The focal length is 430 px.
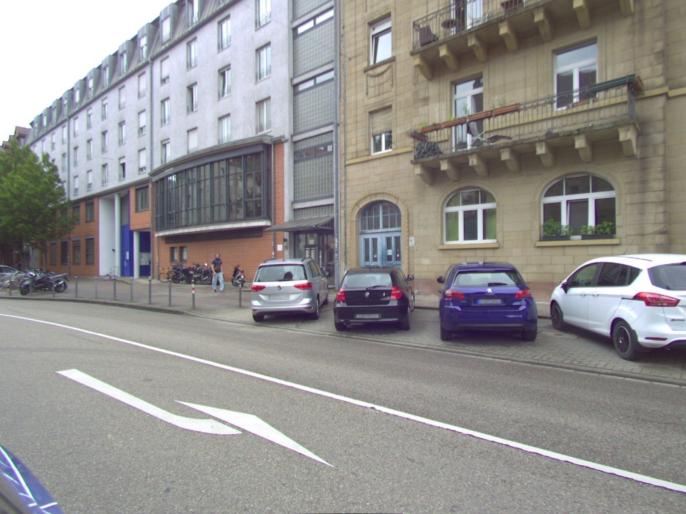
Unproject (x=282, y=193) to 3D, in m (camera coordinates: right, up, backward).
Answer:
(-2.96, 3.06, -21.18)

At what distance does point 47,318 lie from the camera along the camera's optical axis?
43.9ft

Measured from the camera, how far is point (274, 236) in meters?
21.5

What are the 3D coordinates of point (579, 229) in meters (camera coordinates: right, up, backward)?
(6.79, 0.76, -12.13)

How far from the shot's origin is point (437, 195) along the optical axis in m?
14.9

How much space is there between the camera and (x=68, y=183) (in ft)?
141

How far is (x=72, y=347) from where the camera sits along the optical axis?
8216 mm

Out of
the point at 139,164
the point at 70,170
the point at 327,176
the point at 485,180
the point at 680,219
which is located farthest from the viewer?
the point at 70,170

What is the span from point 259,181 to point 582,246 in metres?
19.5

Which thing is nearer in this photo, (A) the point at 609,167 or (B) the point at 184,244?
(A) the point at 609,167

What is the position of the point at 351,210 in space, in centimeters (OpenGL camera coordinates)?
(38, 190, -1808)

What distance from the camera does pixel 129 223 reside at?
111 ft

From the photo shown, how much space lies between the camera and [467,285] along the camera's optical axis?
7761mm

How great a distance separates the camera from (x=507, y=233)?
1327 centimetres

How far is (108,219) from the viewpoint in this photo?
38.6 metres

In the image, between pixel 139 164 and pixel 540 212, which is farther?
pixel 139 164

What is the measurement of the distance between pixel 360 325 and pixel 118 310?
1098 centimetres

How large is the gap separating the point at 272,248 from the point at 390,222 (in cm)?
611

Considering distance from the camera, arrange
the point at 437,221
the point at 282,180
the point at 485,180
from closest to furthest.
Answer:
the point at 485,180 → the point at 437,221 → the point at 282,180

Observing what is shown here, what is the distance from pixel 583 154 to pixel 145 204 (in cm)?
3052

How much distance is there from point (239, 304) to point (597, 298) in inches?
442

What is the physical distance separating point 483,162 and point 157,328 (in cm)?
1057

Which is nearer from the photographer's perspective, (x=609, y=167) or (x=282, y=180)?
(x=609, y=167)
